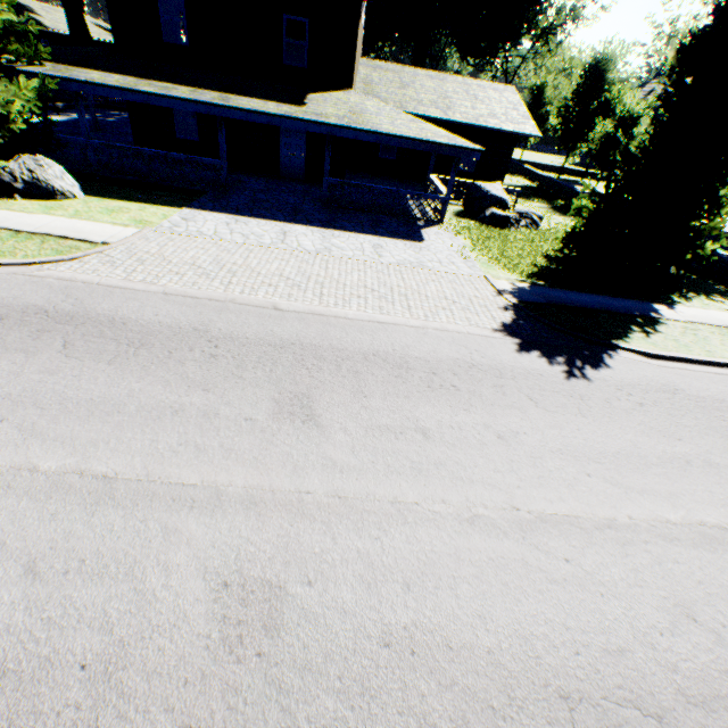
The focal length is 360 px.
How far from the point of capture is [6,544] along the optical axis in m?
3.55

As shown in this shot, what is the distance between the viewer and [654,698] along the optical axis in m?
3.32

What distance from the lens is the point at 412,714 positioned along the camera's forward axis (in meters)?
3.00

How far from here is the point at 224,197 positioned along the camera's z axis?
14094mm

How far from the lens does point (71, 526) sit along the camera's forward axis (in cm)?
377

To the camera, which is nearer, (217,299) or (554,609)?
(554,609)

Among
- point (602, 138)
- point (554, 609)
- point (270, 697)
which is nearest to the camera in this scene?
point (270, 697)

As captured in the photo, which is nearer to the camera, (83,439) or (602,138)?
(83,439)

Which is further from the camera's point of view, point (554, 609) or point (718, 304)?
point (718, 304)

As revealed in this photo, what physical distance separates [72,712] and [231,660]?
1127 millimetres

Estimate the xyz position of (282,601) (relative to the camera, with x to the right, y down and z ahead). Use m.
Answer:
(-0.78, 2.29, 3.51)

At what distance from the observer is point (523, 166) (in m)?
33.1

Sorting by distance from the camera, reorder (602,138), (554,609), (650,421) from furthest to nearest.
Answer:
(602,138)
(650,421)
(554,609)

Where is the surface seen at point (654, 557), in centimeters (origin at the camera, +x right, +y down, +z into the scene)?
(355, 237, 445)

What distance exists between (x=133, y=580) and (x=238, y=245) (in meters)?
8.97

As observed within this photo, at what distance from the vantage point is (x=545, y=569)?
4137 mm

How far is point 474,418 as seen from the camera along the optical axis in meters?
5.99

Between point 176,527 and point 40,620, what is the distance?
119 centimetres

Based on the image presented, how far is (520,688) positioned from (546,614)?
30.5 inches

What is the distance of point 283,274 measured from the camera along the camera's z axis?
914cm

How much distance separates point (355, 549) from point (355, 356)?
3618mm

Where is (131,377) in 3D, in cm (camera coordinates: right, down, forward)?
(-357, 20, 559)

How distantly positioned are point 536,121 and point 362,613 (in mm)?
42524
